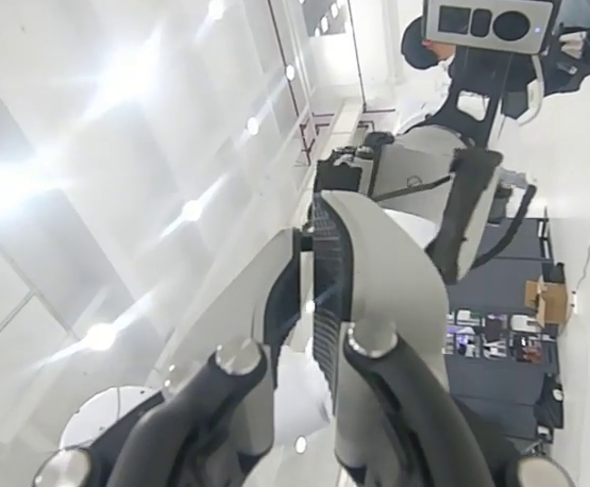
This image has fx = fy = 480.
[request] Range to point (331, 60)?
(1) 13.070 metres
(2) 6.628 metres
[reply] 2
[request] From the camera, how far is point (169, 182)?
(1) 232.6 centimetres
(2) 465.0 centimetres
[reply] 2
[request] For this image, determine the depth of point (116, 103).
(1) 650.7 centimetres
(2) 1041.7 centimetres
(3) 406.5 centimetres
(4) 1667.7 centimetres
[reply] 3
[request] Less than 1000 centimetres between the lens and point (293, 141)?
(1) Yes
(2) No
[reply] 1
